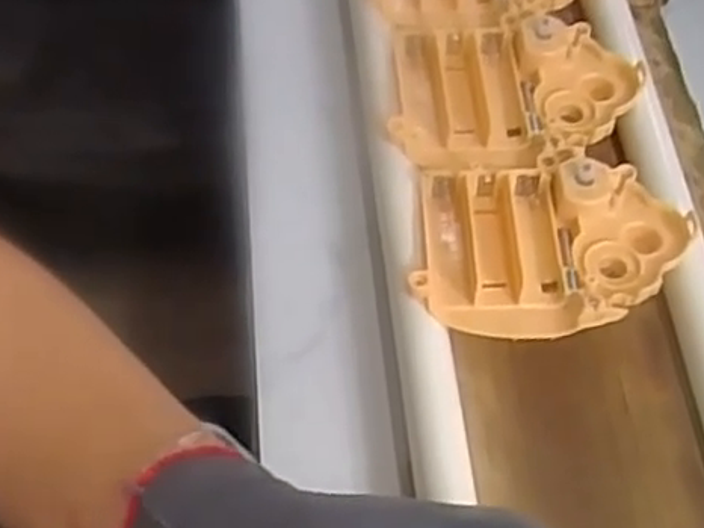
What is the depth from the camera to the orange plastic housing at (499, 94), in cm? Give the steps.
Edges: (388, 115), (641, 81)
Real size across the line of sight: about 10.4 cm
Size in the image = sqrt((641 - 388)^2 + (115 - 81)^2) = 255 px
Focal length: about 980 px
Distance = focal length * real size / size in the image = 980 * 10.4 / 255 = 40.0 cm
